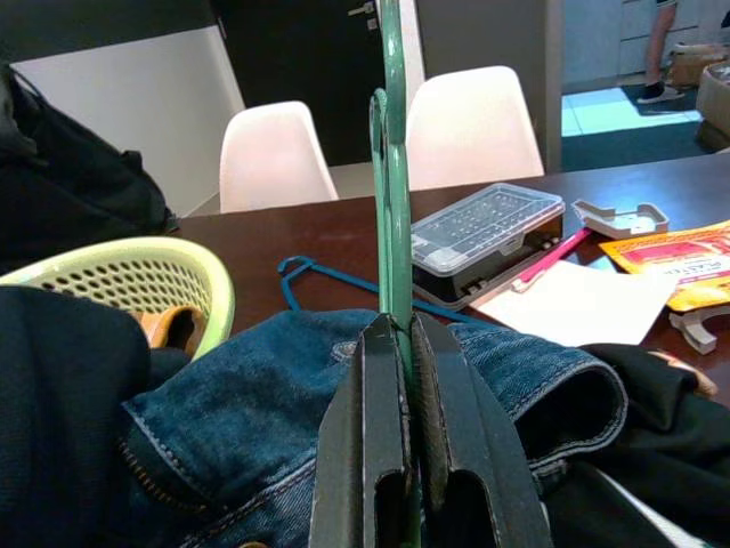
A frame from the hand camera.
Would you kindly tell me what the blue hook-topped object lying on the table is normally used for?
Hanging up clothes
Seen from the camera, which is farther off, pixel (246, 467) or pixel (647, 242)?
Pixel (647, 242)
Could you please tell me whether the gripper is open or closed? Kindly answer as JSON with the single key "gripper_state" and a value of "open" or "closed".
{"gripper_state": "closed"}
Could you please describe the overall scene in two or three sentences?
A gripper is in the foreground above a dark wooden table covered with clothes, including a blue denim item. Also on the table are a basket, a plastic case with a clear lid, a sheet of white paper and an orange packet. Two white chairs stand on the far side of the table, with a dark door behind them.
Pixel (302, 321) nearer to the lens than pixel (453, 399)?
No
